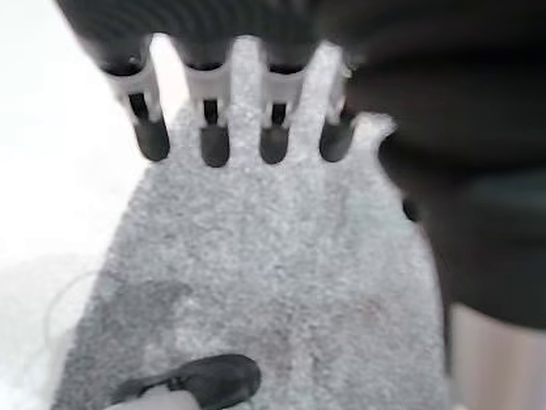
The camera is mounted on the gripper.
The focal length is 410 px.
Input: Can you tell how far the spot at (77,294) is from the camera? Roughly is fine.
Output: around 560 millimetres
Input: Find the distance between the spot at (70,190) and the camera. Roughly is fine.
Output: around 611 millimetres
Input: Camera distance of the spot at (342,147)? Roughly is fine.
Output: around 177 millimetres
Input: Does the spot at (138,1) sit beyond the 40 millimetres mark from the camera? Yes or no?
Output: yes
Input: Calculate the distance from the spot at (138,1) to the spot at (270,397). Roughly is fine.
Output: around 568 millimetres
